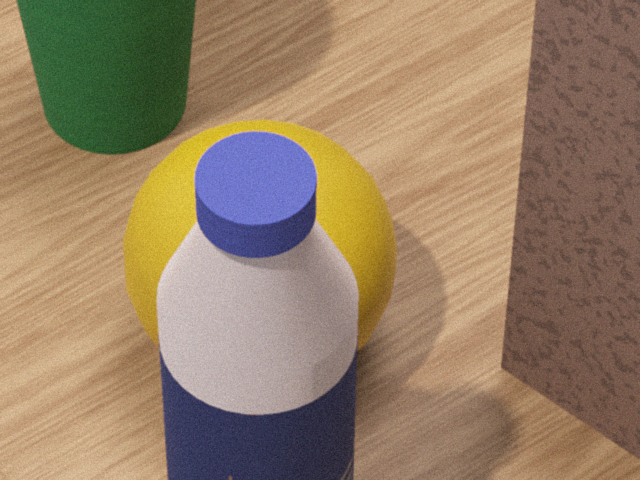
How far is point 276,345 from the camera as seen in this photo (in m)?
0.710

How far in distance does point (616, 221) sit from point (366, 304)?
0.276ft

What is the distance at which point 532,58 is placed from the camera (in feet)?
2.445

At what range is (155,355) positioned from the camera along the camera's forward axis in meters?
0.855

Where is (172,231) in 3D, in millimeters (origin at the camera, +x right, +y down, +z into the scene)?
(-42, -2, 801)

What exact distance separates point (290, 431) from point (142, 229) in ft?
0.335

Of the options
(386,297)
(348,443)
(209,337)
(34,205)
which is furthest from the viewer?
(34,205)

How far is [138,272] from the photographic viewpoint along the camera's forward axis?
812 mm

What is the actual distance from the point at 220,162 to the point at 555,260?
13.8 centimetres

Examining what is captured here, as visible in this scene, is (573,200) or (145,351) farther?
(145,351)

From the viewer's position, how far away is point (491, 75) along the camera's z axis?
927mm

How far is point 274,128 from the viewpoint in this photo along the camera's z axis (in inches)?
32.31

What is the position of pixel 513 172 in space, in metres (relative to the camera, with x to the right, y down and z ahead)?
(0.062, -0.021, 0.901)

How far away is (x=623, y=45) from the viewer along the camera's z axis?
71.6 cm

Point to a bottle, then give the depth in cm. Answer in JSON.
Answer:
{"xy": [258, 325], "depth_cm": 70.7}

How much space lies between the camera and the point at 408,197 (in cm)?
89.4

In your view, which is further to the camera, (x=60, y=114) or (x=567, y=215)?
(x=60, y=114)
